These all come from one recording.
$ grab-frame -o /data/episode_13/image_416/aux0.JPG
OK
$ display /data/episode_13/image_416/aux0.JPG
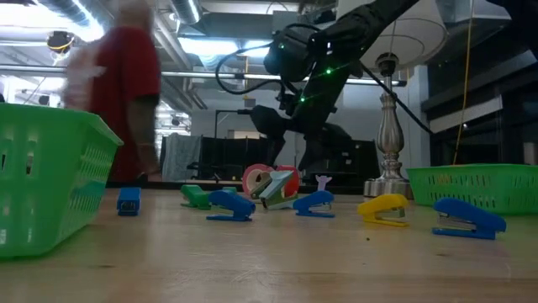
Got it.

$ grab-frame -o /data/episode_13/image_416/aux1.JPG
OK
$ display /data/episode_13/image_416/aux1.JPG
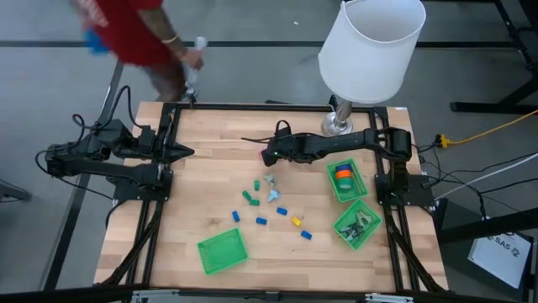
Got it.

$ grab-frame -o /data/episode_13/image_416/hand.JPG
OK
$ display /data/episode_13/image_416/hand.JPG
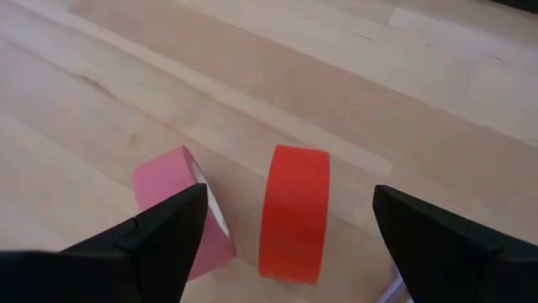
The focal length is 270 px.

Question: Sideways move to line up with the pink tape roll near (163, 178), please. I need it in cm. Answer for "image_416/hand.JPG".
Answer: Left: 5 centimeters

